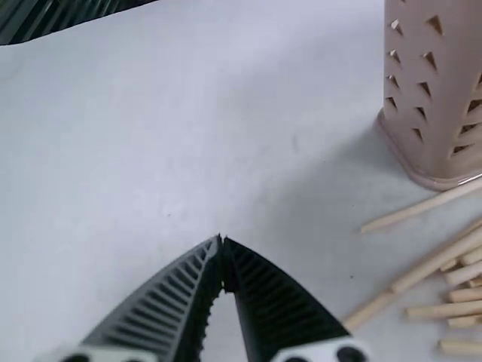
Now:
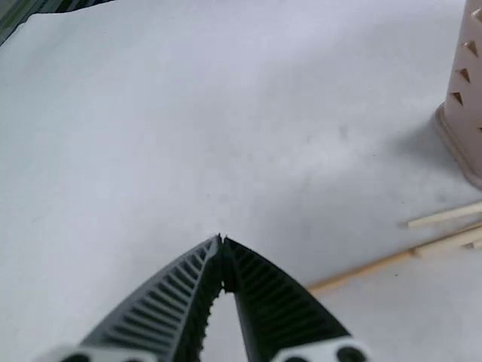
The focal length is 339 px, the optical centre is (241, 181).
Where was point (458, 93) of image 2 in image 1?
[391, 98]
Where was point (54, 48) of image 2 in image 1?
[11, 81]
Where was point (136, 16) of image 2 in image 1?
[92, 44]
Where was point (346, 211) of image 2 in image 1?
[303, 219]
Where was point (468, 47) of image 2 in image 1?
[392, 55]
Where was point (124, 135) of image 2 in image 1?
[85, 163]
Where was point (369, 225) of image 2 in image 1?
[325, 230]
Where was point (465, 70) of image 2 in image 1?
[393, 76]
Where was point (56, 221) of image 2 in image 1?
[20, 257]
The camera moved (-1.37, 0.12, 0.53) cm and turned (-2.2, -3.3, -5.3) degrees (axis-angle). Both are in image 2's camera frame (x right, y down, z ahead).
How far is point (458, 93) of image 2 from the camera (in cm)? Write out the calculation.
Same point in image 1: (391, 98)
Lens distortion: small
Without the rotation = (391, 98) rotated by (2.2, 3.3, 5.3) degrees = (425, 97)
Parallax in x = 425 − 458 = -33 px
Pixels from centre = 425 − 241 = 184 px
Depth = (focal length × move right − pixels from centre × move ahead) ÷ parallax = (339 × (-1.37) − 184 × 0.53) ÷ (-33) = (-464.43 − 97.52) ÷ (-33) = -561.95 ÷ (-33) = 17.0 cm
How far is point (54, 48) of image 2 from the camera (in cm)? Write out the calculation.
Same point in image 1: (11, 81)
Lens distortion: small
Without the rotation = (11, 81) rotated by (2.2, 3.3, 5.3) degrees = (46, 51)
Parallax in x = 46 − 54 = -8 px, too small to triangulate
Estimated depth ≈ 42.3 cm
